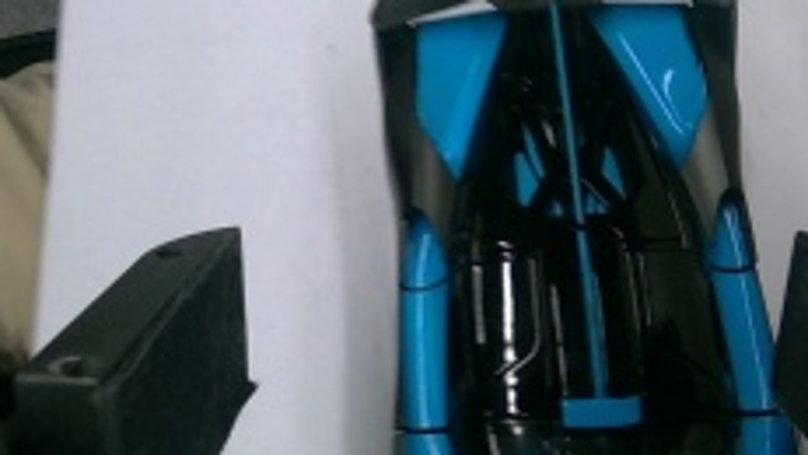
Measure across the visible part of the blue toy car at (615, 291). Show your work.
True size ≈ 6.0 cm
Edges: (401, 301), (757, 286)
Size in the image = √((757 - 401)² + (301 - 286)²) = 356 px
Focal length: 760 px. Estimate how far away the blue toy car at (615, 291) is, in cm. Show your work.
Distance = focal length · true size / size in the image = 760 · 6.0 / 356 = 12.8 cm
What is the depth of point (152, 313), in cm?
7.2
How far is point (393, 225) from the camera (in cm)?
16.3
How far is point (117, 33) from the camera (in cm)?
18.7
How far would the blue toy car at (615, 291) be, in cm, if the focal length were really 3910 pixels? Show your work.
Distance = focal length · true size / size in the image = 3910 · 6.0 / 356 = 65.9 cm
